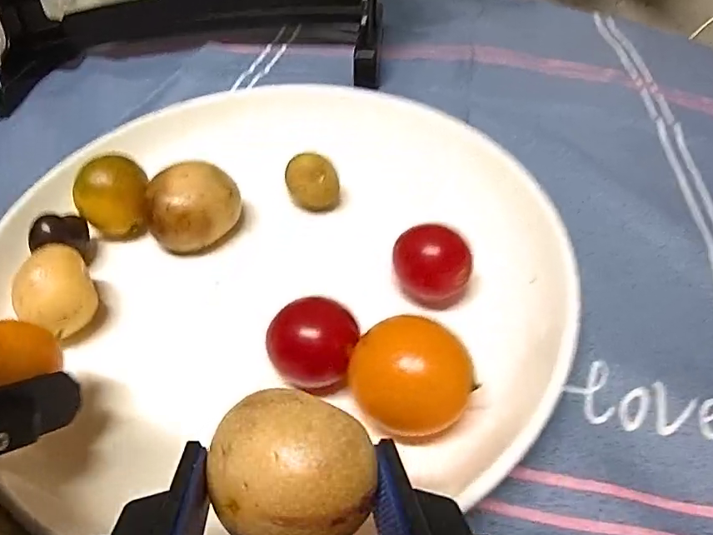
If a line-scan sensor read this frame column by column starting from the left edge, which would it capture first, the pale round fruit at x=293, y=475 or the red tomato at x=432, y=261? The pale round fruit
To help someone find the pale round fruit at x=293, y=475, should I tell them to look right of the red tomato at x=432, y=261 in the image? No
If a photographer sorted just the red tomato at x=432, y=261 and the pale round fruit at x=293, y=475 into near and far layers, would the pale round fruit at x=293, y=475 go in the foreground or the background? The foreground
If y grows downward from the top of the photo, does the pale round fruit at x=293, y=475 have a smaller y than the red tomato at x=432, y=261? No
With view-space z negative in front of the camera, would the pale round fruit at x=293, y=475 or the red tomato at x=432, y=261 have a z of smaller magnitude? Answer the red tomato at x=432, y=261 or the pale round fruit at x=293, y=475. The pale round fruit
